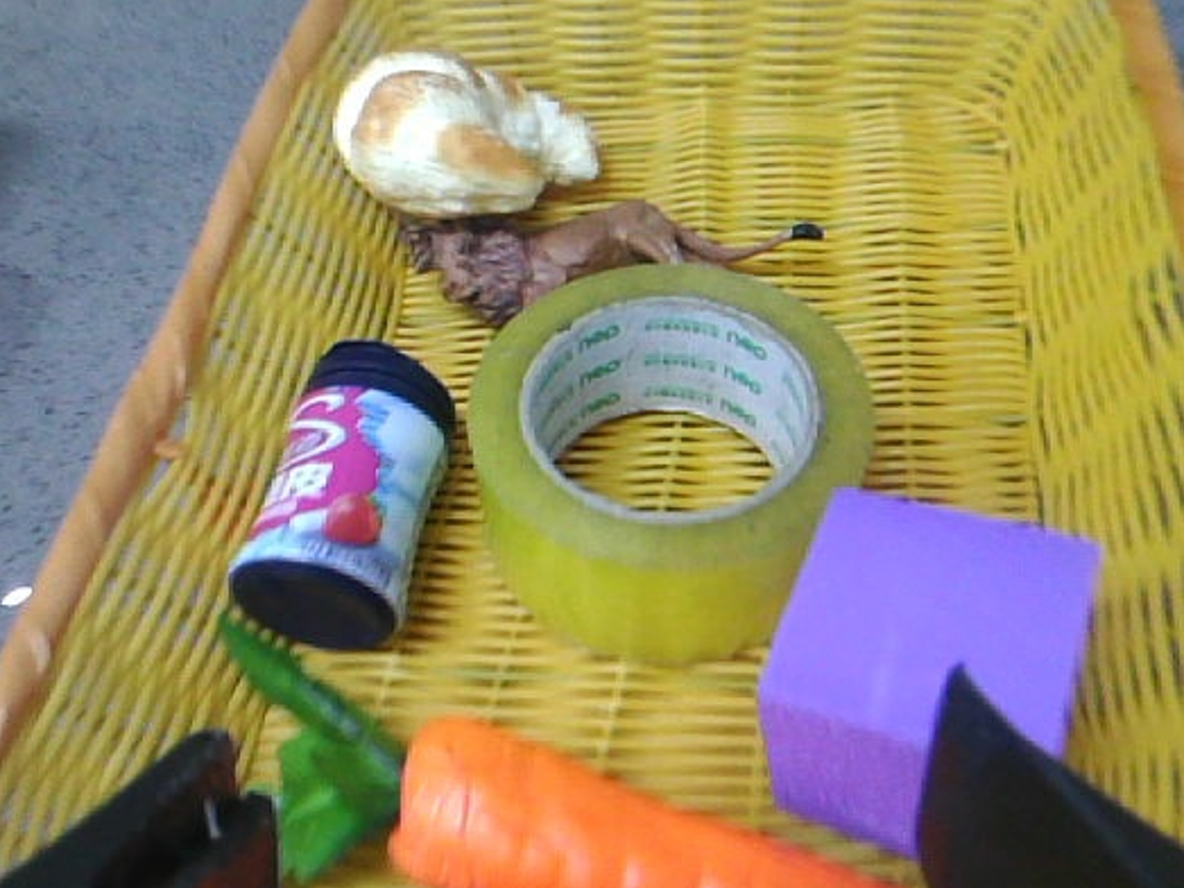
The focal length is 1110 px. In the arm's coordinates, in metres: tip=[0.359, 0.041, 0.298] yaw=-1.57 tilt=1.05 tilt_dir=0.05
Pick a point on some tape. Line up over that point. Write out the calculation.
Tape: pixel (668, 445)
Where the gripper would land: below the image
Offset right in the image: about 0.014 m
Offset up in the image: about 0.194 m
Image right, in the arm's axes = (cos(yaw), sin(yaw)) = (cos(-1.57), sin(-1.57)) = (0.001, -1.000)
Image up, in the arm's axes = (-sin(yaw), cos(yaw)) = (1.000, 0.001)
Move = offset right * image right + offset up * image up = 0.014 * (0.001, -1.000) + 0.194 * (1.000, 0.001) = (0.194, -0.014) m
Target = tip + move = (0.359, 0.041) + (0.194, -0.014) = (0.553, 0.027) m
Distance to move = sqrt(0.194^2 + (-0.014)^2) = 0.195 m
Lined up before the move (within 0.02 m)? 0.195 >= 0.02, so no
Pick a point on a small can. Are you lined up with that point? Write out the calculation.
Small can: pixel (342, 497)
Where the gripper would land: below the image
Offset right in the image: about -0.076 m
Offset up in the image: about 0.142 m
Image right, in the arm's axes = (cos(yaw), sin(yaw)) = (cos(-1.57), sin(-1.57)) = (0.001, -1.000)
Image up, in the arm's axes = (-sin(yaw), cos(yaw)) = (1.000, 0.001)
Move = offset right * image right + offset up * image up = -0.076 * (0.001, -1.000) + 0.142 * (1.000, 0.001) = (0.142, 0.076) m
Target = tip + move = (0.359, 0.041) + (0.142, 0.076) = (0.501, 0.117) m
Distance to move = sqrt(0.142^2 + 0.076^2) = 0.161 m
Lined up (within 0.02 m)? 0.161 >= 0.02, so no
